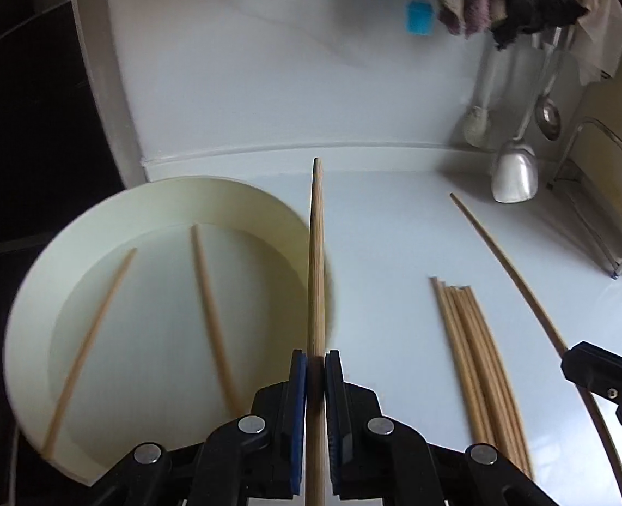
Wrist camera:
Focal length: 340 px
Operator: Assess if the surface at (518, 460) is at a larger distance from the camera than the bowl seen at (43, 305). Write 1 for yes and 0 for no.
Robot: 0
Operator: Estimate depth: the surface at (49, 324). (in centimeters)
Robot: 25.3 cm
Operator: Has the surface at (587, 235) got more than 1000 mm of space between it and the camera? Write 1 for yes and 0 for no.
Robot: 0
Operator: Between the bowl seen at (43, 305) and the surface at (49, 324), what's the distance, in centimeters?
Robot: 2.1 cm
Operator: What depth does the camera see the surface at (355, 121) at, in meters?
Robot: 0.430 m
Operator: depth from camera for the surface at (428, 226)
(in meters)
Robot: 0.399 m
